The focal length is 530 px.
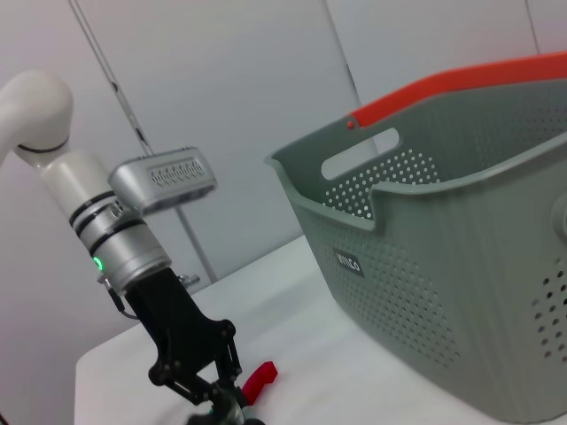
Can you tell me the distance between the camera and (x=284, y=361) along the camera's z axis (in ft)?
1.936

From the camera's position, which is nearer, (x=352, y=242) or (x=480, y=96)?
(x=352, y=242)

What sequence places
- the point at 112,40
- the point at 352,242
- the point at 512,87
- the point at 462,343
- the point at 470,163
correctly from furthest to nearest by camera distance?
the point at 112,40
the point at 470,163
the point at 512,87
the point at 352,242
the point at 462,343

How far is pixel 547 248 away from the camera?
1.106 feet

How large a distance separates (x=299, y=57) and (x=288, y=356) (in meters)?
0.511

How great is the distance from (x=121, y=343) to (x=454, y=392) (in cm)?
54.8

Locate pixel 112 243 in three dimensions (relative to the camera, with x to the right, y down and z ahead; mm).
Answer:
(-161, 26, 490)

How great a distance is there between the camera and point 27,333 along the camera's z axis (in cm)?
83.9

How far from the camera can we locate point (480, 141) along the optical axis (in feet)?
2.101

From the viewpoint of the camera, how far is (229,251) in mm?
911

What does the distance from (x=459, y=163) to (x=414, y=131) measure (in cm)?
7.0

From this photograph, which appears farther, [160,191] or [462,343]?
[160,191]

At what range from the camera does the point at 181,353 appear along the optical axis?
0.470 meters

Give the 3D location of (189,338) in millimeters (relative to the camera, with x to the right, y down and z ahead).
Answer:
(-89, 112, 482)

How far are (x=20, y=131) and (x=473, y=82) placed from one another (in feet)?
1.555

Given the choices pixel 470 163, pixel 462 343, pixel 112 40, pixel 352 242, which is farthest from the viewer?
pixel 112 40

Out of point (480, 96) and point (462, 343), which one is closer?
point (462, 343)

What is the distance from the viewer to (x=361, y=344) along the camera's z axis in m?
0.561

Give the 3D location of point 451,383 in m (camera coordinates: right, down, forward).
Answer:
(0.128, 0.134, 0.426)

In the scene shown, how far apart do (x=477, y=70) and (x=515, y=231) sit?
333 mm

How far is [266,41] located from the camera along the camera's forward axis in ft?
2.840

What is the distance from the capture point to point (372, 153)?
965mm

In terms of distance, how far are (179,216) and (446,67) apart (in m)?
0.462
